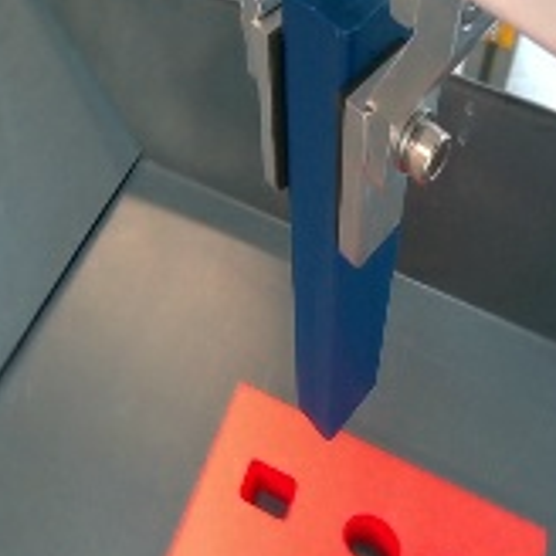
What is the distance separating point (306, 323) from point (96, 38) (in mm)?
421

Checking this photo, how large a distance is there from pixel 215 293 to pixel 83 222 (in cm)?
14.5

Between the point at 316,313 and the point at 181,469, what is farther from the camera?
the point at 181,469

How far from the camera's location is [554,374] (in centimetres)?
45.1

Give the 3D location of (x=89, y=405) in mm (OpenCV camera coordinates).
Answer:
(-160, 82, 456)

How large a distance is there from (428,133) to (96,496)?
38.3 cm

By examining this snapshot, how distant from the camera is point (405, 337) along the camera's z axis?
1.554 ft

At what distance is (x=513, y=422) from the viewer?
0.433 meters

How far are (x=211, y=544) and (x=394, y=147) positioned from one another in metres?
0.288

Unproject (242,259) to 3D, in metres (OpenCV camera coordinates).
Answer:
(-0.034, -0.013, 0.519)

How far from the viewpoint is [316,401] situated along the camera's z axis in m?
0.232

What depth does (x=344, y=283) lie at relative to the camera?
0.177 metres

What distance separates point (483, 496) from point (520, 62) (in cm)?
29.1

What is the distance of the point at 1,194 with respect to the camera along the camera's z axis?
0.487 meters

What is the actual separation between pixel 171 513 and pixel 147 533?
0.020m

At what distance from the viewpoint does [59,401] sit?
459mm

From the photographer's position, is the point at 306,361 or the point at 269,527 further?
the point at 269,527

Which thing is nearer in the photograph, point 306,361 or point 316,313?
point 316,313

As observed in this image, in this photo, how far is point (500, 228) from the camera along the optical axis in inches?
17.33

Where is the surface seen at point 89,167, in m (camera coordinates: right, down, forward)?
(-0.189, -0.083, 0.543)

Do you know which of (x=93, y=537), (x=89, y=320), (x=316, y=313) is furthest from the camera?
(x=89, y=320)

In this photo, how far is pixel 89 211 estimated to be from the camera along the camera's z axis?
53.8 cm

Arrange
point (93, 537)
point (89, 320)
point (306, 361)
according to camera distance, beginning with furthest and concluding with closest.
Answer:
1. point (89, 320)
2. point (93, 537)
3. point (306, 361)
